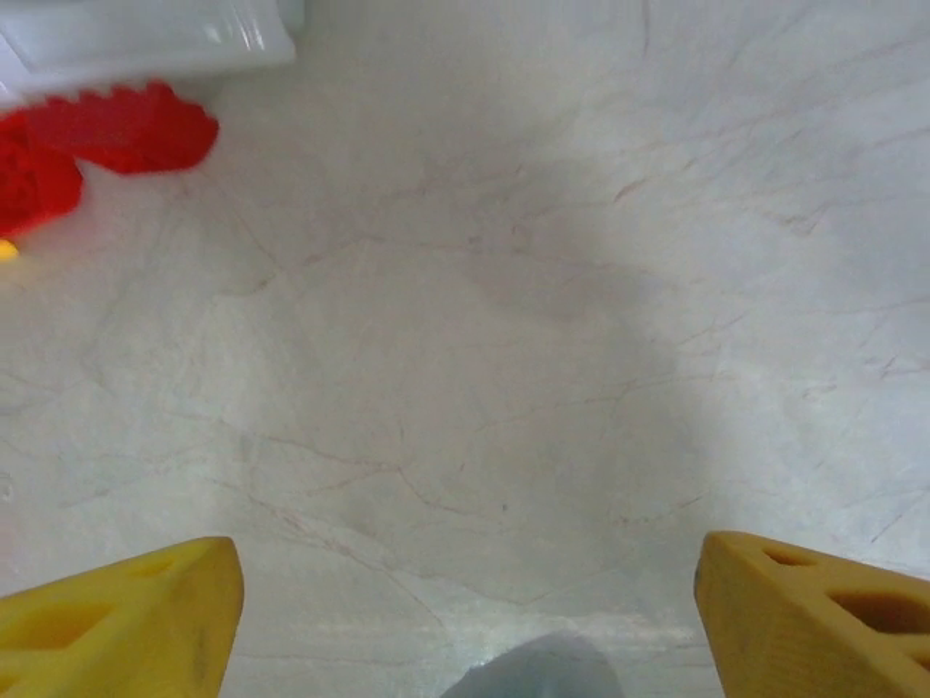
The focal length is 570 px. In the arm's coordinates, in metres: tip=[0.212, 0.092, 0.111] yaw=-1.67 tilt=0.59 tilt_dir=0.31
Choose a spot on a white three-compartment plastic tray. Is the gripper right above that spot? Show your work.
White three-compartment plastic tray: pixel (63, 47)
Going straight down, the gripper lands at: (544, 477)
Offset right in the picture ≈ -0.162 m
Offset up in the picture ≈ 0.153 m
Picture right, in the arm's axes = (cos(yaw), sin(yaw)) = (cos(-1.67), sin(-1.67)) = (-0.099, -0.995)
Picture up, in the arm's axes = (-sin(yaw), cos(yaw)) = (0.995, -0.099)
Move = offset right * picture right + offset up * picture up = -0.162 * (-0.099, -0.995) + 0.153 * (0.995, -0.099) = (0.168, 0.146) m
Goal = tip + move = (0.212, 0.092) + (0.168, 0.146) = (0.380, 0.238) m
Distance to move = sqrt(0.168^2 + 0.146^2) = 0.223 m
Lined up (within 0.02 m)? 0.223 >= 0.02, so no
